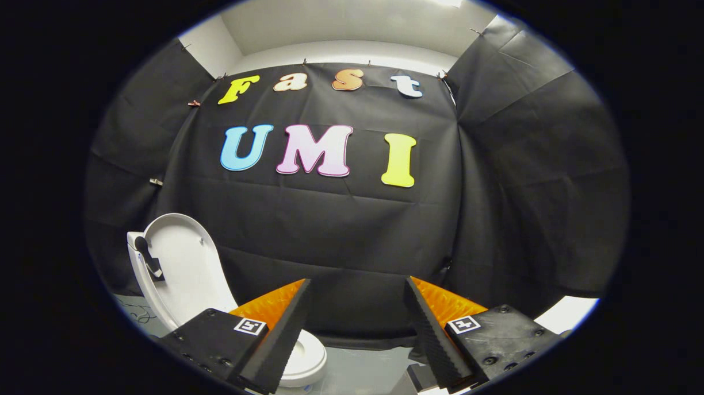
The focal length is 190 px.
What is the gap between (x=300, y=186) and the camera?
857 mm

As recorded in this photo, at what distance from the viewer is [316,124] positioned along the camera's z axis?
949mm

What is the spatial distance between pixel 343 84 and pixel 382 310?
149.3 centimetres

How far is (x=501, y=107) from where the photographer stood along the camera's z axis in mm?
514

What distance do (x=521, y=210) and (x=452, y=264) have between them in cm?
46.5

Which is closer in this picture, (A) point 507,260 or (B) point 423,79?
(A) point 507,260

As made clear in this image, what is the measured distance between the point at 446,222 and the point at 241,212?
3.276 feet

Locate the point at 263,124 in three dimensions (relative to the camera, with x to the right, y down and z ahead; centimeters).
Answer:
(-53.3, -50.1, 96.1)

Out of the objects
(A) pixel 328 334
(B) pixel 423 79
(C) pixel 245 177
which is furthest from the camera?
(B) pixel 423 79

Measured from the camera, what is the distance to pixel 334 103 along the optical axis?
3.228 feet

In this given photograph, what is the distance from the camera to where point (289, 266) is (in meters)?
0.765

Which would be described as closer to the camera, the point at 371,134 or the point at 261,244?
the point at 261,244

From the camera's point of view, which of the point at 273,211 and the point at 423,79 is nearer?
the point at 273,211

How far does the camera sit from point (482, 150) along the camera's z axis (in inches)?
27.80

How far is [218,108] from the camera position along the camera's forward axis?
1010 millimetres

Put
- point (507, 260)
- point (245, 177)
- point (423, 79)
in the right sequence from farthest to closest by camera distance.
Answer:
point (423, 79)
point (245, 177)
point (507, 260)

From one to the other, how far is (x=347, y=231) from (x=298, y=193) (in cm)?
29.8

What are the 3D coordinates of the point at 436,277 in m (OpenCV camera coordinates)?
(0.413, 0.453, 0.785)

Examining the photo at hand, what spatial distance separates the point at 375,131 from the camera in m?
0.923

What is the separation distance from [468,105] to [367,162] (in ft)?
2.283

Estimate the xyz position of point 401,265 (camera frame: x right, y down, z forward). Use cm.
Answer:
(22.0, 34.8, 77.0)

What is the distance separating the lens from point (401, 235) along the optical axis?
802 mm

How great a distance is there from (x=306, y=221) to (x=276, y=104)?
2.858 ft
